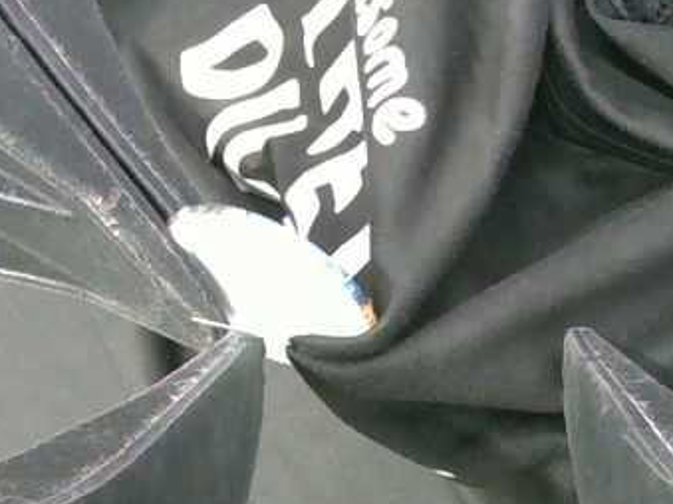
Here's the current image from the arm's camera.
The distance from the camera to the clothing @ (636, 243) comes out to 14.1cm.
In the depth comparison of pixel (288, 344) and pixel (155, 473), the closer one is pixel (155, 473).
The distance between the lens and pixel (449, 378) is 14.0cm.
Straight-line distance, pixel (155, 473) to the clothing @ (636, 243): 9.4cm.
Going straight from pixel (453, 334) to pixel (296, 465) covers 12.5cm.
